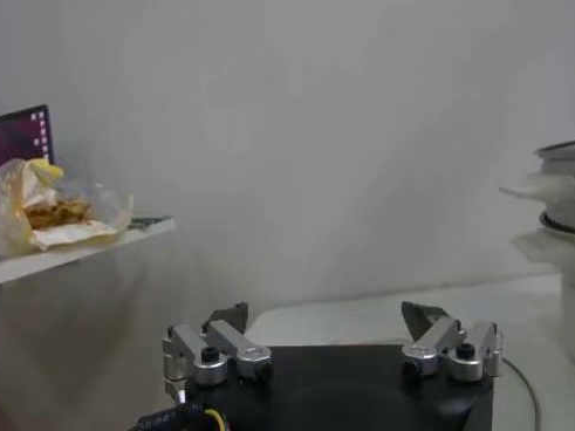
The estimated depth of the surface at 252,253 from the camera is 29.6 inches.
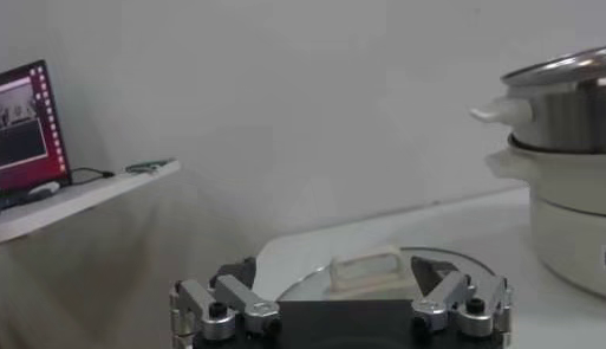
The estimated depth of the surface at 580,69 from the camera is 12.4 inches.
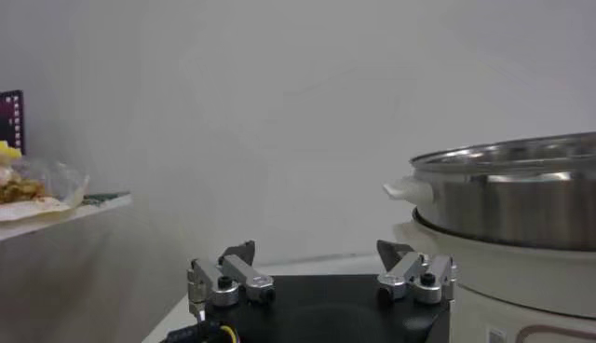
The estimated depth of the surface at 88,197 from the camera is 23.2 inches.
